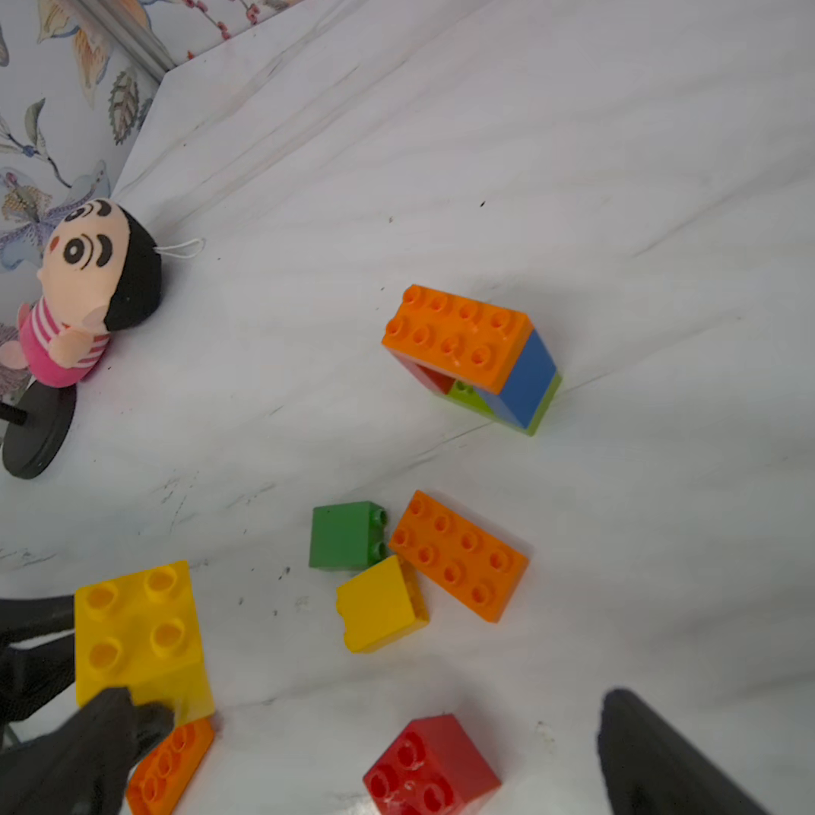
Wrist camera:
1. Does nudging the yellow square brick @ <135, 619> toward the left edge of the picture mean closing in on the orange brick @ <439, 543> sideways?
no
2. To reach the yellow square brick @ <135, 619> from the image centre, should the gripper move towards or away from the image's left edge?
towards
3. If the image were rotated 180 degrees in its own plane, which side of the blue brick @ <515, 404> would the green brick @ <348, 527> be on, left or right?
right
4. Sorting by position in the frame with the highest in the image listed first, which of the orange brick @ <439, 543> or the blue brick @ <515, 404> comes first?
the blue brick
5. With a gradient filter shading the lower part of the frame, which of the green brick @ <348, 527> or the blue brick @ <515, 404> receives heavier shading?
the green brick
